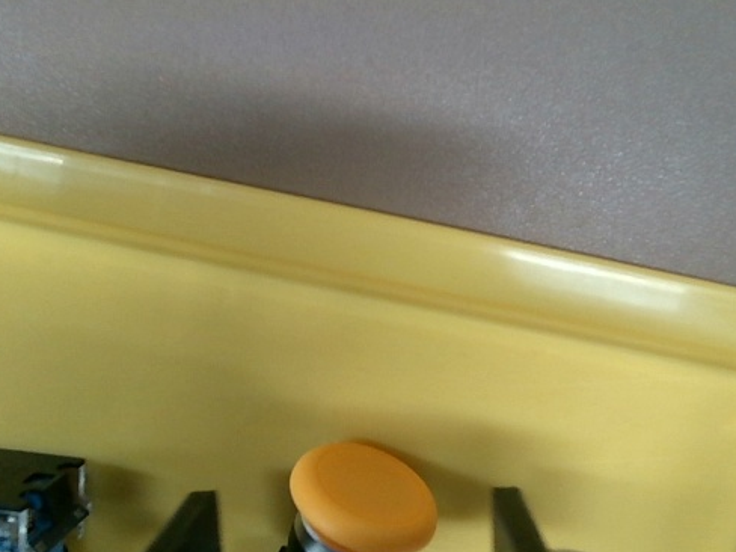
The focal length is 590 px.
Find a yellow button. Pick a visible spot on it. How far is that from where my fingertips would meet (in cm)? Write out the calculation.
Where the fingertips would meet: pixel (355, 513), depth ≈ 16.4 cm
Yellow button: pixel (365, 502), depth ≈ 14.4 cm
Ahead = object depth − fingertip depth = 14.4 − 16.4 = -2.0 cm
Right of the fingertips ≈ 0.4 cm
Down from the fingertips ≈ -1.0 cm
Total distance = √(ahead² + right² + down²) = √((-2.0)² + 0.4² + (-1.0)²) = 2.3 cm
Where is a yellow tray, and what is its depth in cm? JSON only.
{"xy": [168, 328], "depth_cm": 16.1}
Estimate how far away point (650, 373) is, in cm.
15.7
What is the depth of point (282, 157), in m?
0.150
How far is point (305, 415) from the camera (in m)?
0.164
